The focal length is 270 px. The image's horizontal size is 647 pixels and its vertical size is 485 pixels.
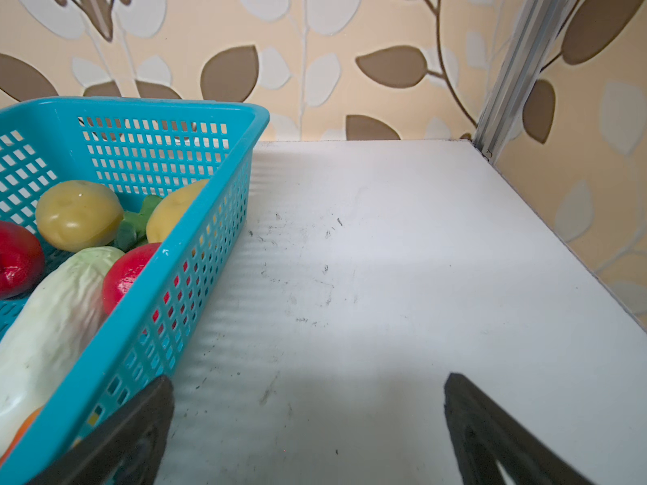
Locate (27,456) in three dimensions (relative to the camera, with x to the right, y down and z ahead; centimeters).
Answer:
(-8.1, 5.4, 7.1)

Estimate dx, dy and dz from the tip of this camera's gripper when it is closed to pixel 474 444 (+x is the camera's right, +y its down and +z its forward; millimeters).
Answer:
(50, 7, -13)

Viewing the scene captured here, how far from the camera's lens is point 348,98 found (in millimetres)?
440

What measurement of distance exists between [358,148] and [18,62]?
53.5 centimetres

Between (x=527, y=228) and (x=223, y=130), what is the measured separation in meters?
0.33

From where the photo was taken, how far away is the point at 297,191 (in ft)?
1.12

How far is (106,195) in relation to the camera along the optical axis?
25.0 centimetres

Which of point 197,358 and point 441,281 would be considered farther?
point 441,281

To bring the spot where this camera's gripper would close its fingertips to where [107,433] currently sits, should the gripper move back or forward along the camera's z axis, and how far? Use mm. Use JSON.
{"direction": "back", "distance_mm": 31}

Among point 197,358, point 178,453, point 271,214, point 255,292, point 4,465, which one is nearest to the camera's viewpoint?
point 4,465

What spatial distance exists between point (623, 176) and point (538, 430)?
0.28 m

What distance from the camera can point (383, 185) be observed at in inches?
13.97

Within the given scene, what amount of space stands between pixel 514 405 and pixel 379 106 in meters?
0.41

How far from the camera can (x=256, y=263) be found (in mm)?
257

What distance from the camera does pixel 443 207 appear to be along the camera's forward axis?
0.33m

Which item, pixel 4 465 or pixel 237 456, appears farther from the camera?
pixel 237 456

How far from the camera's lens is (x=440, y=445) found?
166 millimetres

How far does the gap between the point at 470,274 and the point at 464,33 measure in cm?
34.1

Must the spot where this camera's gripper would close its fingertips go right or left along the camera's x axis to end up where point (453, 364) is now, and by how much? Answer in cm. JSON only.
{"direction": "right", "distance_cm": 9.8}

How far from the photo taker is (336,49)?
15.58 inches

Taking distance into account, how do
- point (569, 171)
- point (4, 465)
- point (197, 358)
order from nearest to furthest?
point (4, 465) → point (197, 358) → point (569, 171)

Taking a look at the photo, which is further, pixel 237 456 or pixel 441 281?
pixel 441 281

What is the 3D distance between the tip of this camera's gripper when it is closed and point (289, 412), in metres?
0.10

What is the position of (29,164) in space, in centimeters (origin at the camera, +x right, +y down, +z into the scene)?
(-29.5, -7.3, 25.5)

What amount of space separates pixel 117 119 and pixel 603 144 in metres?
0.53

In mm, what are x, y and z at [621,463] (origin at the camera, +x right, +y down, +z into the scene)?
(167, 117, 165)

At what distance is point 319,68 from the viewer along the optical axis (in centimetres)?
41.1
